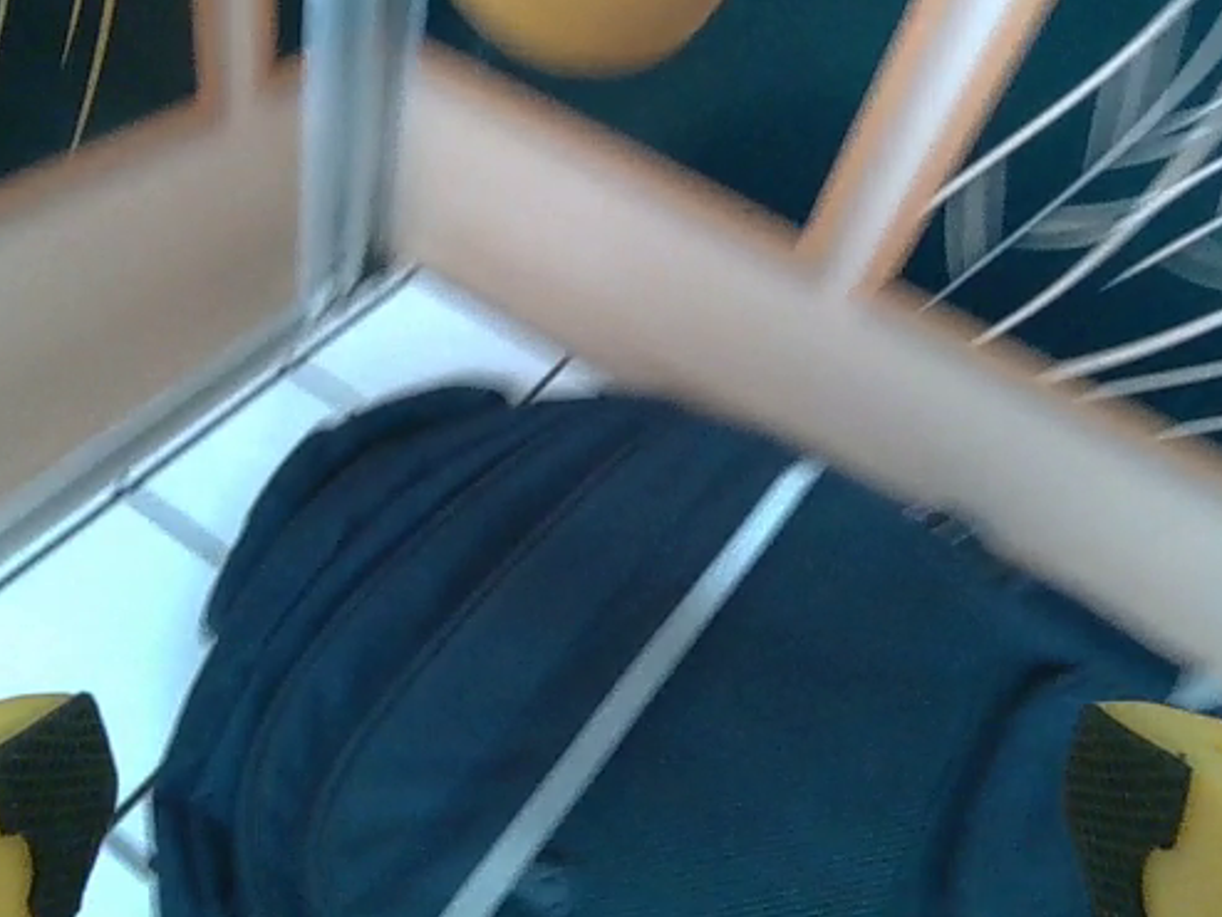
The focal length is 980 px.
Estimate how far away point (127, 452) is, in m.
0.425
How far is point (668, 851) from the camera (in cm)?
28.6
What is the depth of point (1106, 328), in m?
0.394
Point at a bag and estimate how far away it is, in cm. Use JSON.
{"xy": [583, 685], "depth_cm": 30.7}
